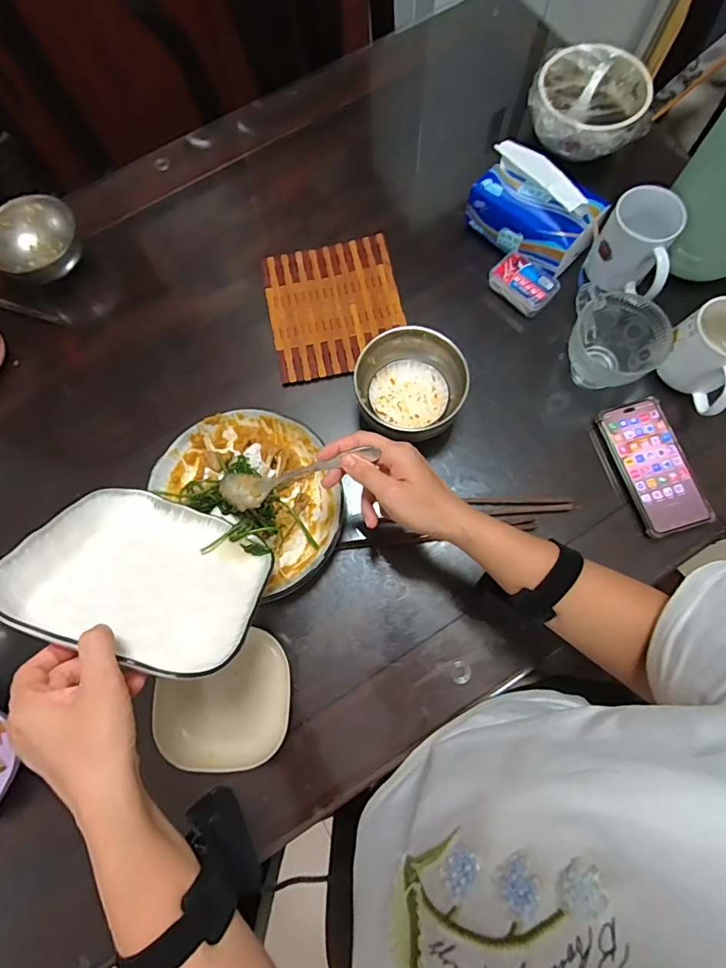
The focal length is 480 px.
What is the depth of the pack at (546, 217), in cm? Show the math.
Edge pixels: (477, 180), (589, 243)
True size across the line of sight ~ 16.9 cm
Size in the image = sqrt((589 - 477)**2 + (243 - 180)**2) = 129 px
Depth = focal length * true size / size in the image = 480 * 16.9 / 129 = 62.9 cm
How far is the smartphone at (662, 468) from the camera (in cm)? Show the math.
Edge pixels: (625, 405), (683, 531)
True size across the line of sight ~ 16.9 cm
Size in the image = sqrt((683 - 625)**2 + (531 - 405)**2) = 139 px
Depth = focal length * true size / size in the image = 480 * 16.9 / 139 = 58.4 cm
